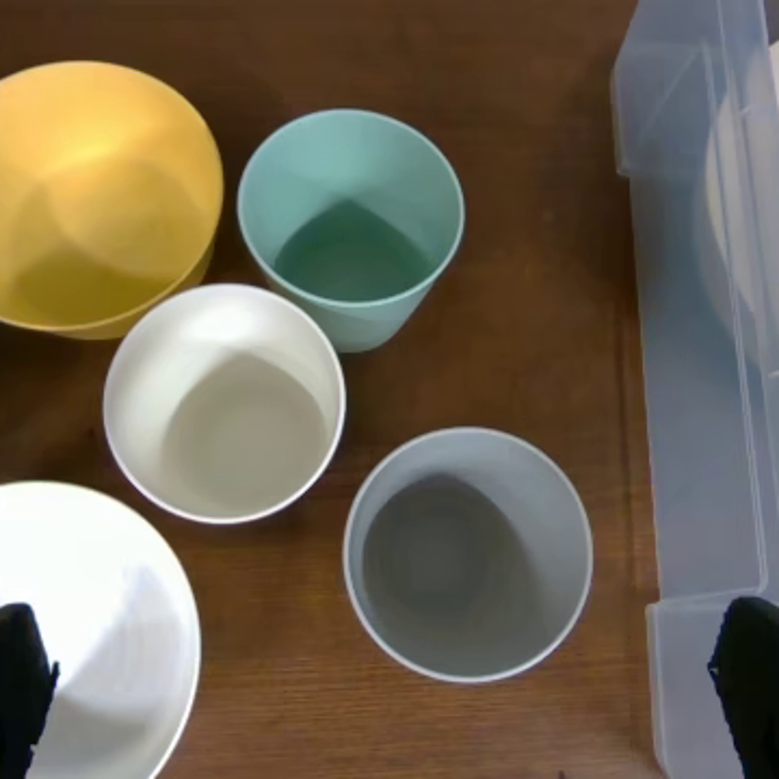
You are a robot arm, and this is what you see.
Which side of the image has the yellow bowl located at (72, 172) in it, right or left?
Answer:
Left
From the camera's view, which side of the white cup located at (226, 379), left or right, is farther from the gripper?
Answer:
Left
Tap the white cup located at (226, 379) on its side farthest from the grey cup located at (466, 537). Does it scoot left or right as the camera sees it?
Answer:
Right
